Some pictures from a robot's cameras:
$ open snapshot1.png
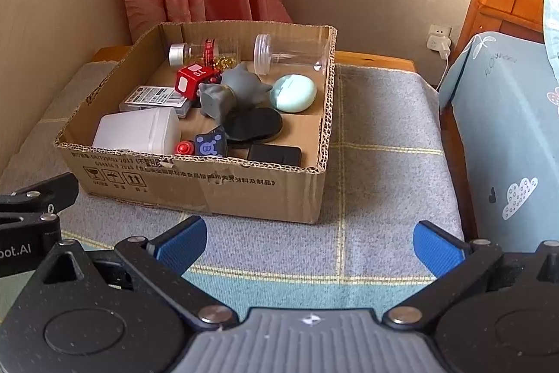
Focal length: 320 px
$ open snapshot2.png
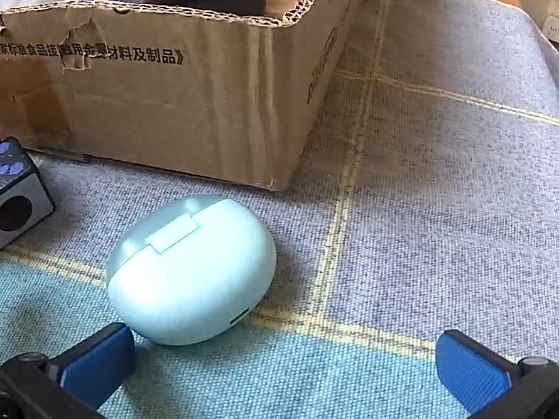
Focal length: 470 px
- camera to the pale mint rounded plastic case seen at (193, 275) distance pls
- 14.2 centimetres
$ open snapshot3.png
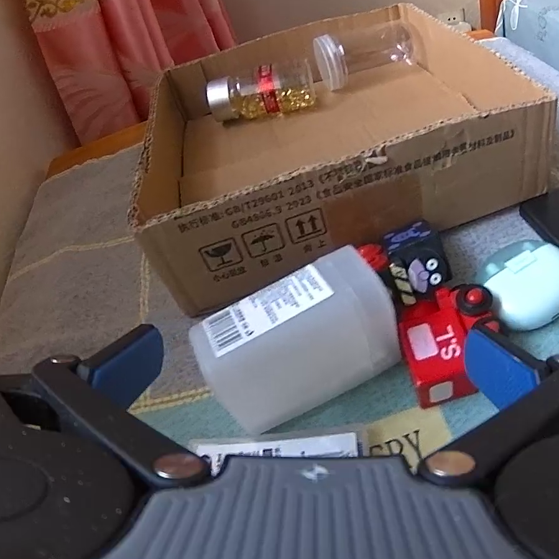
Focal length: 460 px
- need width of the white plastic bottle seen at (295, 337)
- 8.3 centimetres
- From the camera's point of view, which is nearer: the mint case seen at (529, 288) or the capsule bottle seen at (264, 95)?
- The mint case
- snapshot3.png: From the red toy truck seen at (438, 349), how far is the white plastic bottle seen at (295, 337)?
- 6.6 centimetres
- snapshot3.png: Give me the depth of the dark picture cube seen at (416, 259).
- 22.0 centimetres
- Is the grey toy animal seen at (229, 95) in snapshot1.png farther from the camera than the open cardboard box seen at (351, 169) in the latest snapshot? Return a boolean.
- True
